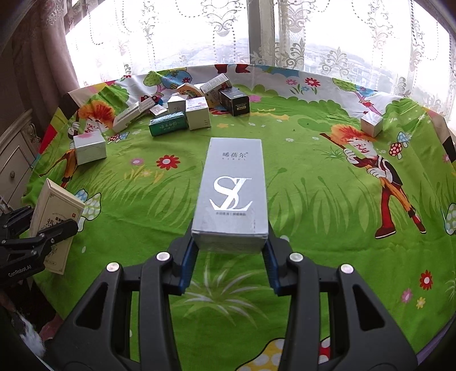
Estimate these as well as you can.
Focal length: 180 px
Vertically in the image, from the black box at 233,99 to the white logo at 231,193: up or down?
down
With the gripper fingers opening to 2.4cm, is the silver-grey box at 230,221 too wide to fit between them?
yes
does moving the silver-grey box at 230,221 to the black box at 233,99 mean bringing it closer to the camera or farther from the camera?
farther
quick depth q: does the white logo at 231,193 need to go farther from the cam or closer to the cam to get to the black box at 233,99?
farther
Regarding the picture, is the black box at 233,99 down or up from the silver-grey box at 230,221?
up
